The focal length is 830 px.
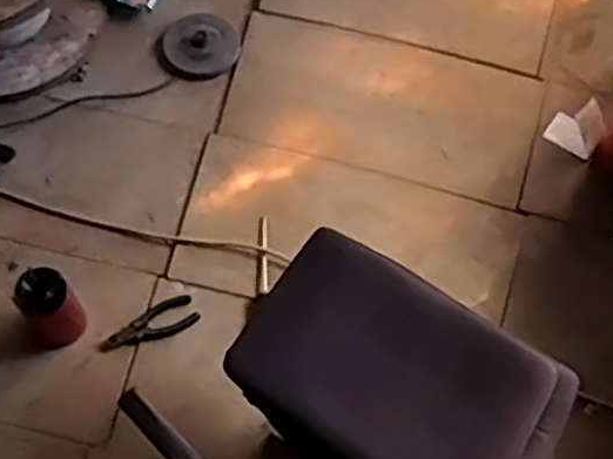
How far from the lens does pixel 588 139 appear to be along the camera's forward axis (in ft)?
4.90

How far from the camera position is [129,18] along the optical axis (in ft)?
5.26

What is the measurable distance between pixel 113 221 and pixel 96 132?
0.597ft

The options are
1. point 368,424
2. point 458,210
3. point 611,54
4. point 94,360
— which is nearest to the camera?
point 368,424

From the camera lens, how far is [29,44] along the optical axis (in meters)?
1.58

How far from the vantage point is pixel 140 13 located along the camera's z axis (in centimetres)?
159.7

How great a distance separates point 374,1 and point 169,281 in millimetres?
711

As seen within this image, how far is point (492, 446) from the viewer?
96.8cm

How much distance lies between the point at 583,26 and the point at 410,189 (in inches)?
19.98

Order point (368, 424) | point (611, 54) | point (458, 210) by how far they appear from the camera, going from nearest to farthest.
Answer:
point (368, 424), point (458, 210), point (611, 54)

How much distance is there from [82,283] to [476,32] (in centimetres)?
89.5

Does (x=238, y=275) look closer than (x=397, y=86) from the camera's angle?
Yes

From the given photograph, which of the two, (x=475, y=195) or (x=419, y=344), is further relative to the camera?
(x=475, y=195)

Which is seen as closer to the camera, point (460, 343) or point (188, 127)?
point (460, 343)

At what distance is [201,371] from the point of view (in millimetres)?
1353

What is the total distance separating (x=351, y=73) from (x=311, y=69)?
76 millimetres

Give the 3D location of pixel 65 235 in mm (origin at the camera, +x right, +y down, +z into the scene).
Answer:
(-419, 10, 1426)

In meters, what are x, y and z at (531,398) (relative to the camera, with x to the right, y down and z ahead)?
(0.269, 0.203, 0.995)

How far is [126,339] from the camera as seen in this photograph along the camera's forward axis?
1.34 metres

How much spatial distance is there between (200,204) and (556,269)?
2.073ft

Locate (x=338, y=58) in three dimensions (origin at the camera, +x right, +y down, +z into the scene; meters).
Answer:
(0.061, -0.323, 1.559)

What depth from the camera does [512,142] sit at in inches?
60.09

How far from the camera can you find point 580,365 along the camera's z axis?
4.518ft
